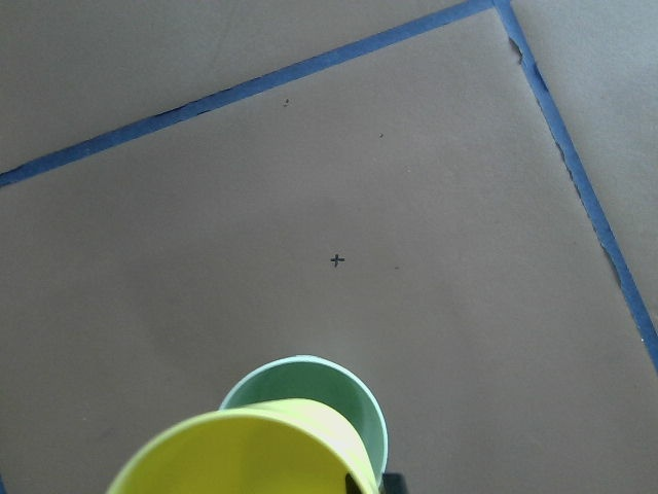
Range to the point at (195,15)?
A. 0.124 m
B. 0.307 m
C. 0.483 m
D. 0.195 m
B

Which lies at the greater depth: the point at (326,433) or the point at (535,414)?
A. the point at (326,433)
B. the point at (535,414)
B

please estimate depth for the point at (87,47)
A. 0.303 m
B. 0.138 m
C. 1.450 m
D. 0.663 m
A

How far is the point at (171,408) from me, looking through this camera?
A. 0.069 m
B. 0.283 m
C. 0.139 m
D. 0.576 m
B

